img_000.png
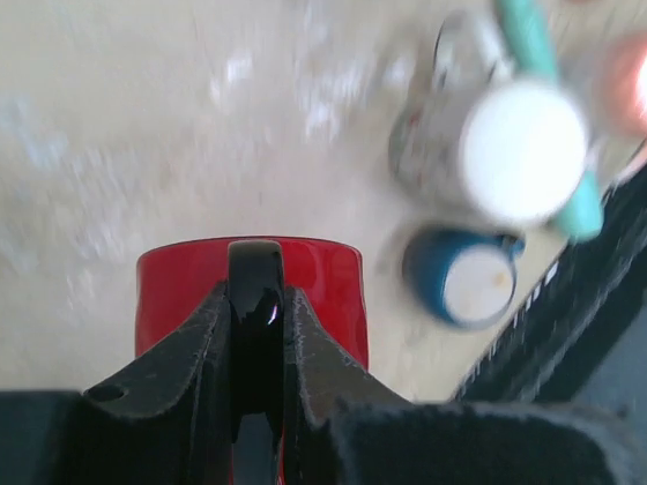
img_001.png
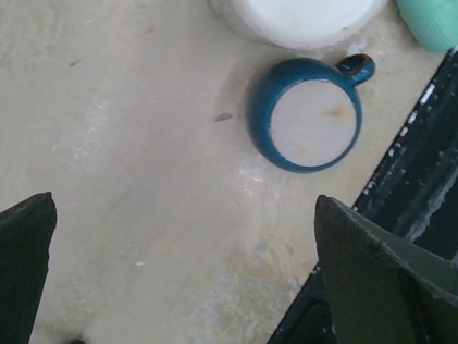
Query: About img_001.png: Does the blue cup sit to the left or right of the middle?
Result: Right
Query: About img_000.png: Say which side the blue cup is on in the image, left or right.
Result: Right
